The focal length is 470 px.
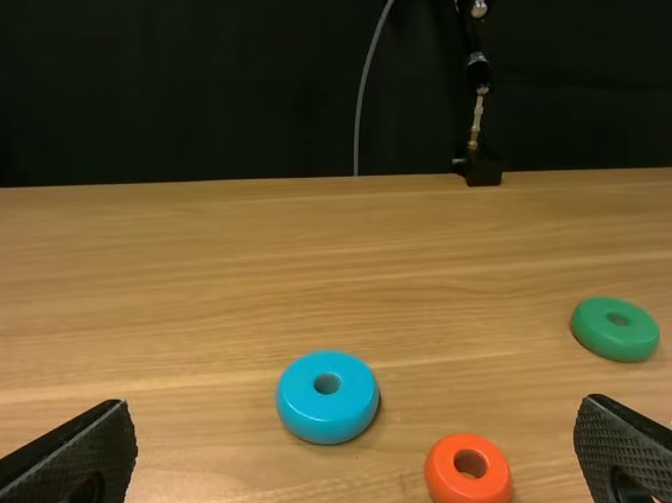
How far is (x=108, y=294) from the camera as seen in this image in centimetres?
38.3

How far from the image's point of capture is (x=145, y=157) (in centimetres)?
67.1

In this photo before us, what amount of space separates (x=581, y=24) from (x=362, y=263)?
1.746 feet

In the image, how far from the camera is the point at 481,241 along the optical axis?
1.545 ft

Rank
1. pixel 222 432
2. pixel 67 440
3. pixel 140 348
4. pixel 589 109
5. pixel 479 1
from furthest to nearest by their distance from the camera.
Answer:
pixel 589 109, pixel 479 1, pixel 140 348, pixel 222 432, pixel 67 440

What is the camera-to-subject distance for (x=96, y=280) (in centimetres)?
40.1

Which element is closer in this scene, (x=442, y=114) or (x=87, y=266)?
(x=87, y=266)

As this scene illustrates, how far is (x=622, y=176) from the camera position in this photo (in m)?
0.647

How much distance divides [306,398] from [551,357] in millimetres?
179

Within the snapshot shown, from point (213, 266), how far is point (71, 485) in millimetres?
366

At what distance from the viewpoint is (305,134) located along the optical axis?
0.685 m

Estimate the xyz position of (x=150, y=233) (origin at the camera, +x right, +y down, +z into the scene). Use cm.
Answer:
(-18.9, -1.9, 47.6)

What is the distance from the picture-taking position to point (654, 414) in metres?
0.280

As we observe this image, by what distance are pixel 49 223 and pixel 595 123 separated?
78.3 cm

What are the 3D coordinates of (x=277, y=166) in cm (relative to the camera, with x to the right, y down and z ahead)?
(-8.8, -12.7, 70.1)

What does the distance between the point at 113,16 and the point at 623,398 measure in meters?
0.667

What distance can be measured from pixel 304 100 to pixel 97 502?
2.105ft

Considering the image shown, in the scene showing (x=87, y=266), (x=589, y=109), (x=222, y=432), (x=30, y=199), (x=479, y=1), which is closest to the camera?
(x=222, y=432)

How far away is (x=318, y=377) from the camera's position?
11.03 inches

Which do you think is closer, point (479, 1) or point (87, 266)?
point (87, 266)

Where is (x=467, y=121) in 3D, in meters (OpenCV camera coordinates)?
(0.198, -0.197, 0.699)

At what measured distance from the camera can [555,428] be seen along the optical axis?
27.0 cm

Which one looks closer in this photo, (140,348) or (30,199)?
(140,348)
